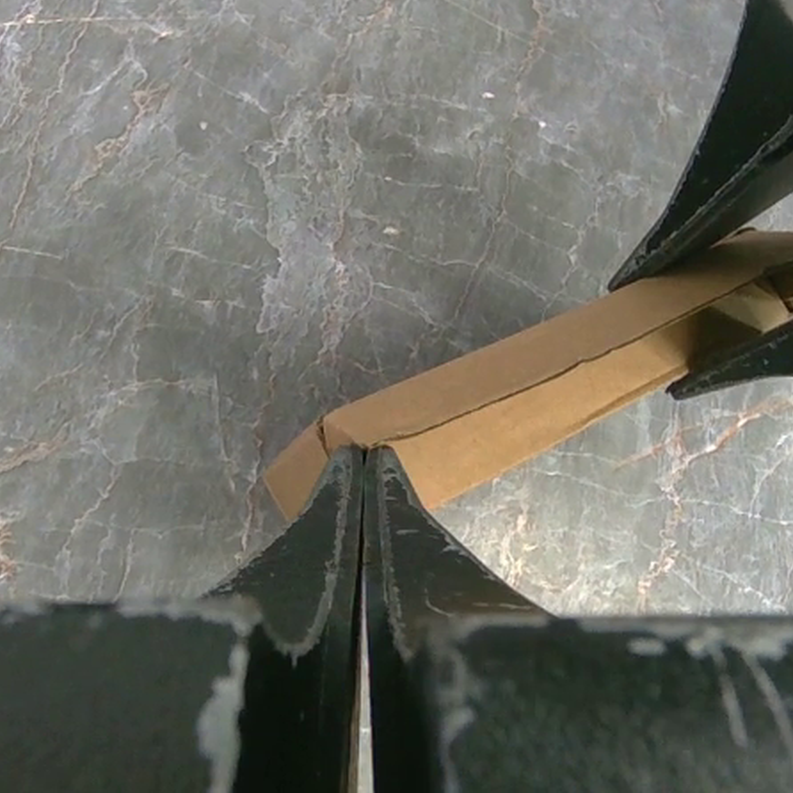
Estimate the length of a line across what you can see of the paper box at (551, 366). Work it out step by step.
True size ≈ 2.7 cm
Endpoints: (533, 325), (579, 429)
Apparent size = √((579 − 533)² + (429 − 325)²) = 114 px
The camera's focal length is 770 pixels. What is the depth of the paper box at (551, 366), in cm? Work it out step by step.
Distance from the camera = focal length × true size ÷ apparent size = 770 × 2.7 ÷ 114 = 18.2 cm
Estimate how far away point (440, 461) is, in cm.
16.3
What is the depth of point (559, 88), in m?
0.305
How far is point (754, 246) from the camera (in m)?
0.197
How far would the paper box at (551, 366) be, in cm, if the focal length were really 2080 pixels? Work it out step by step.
Distance from the camera = focal length × true size ÷ apparent size = 2080 × 2.7 ÷ 114 = 49.3 cm
